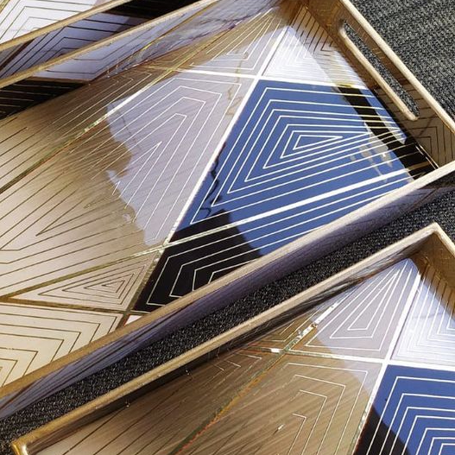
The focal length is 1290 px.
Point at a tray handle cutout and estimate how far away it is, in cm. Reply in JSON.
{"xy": [379, 65], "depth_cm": 90.7}
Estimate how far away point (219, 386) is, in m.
0.78
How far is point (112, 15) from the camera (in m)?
0.84
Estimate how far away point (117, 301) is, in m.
0.79
